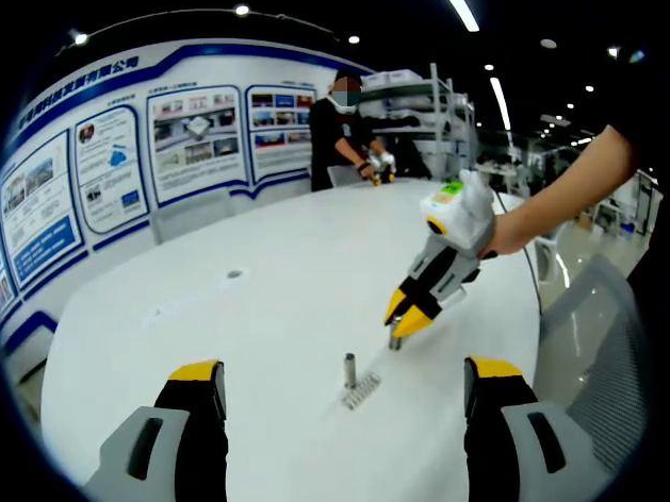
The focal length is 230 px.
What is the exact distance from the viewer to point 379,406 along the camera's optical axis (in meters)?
0.203

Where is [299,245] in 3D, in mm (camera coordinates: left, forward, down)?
(98, 628, -17)

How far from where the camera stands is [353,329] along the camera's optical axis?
0.322m

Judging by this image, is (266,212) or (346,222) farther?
(266,212)

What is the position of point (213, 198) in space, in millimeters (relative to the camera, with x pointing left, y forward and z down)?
(586, 958, -257)

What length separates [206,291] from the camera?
17.14 inches

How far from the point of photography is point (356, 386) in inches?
9.12

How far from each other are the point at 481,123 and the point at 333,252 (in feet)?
16.474

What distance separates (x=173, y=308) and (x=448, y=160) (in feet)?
11.493

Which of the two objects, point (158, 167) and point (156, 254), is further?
point (158, 167)

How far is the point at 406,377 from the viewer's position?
0.235 metres

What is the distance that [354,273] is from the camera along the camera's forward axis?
18.41 inches

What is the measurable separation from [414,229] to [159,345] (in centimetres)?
72.4

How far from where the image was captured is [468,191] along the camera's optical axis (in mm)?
184

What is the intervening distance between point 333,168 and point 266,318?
1315 mm

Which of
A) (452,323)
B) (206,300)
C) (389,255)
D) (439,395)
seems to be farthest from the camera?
(389,255)

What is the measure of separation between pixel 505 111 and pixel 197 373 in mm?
5542

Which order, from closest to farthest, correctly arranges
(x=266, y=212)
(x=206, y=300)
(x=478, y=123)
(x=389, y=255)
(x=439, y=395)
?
(x=439, y=395)
(x=206, y=300)
(x=389, y=255)
(x=266, y=212)
(x=478, y=123)

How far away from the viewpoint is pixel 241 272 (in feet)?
1.664

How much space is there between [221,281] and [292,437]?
1.289ft

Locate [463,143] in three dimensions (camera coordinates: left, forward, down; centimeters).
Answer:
(-194.5, 274.8, -166.7)

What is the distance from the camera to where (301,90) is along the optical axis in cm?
218.2

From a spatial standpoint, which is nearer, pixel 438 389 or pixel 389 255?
pixel 438 389
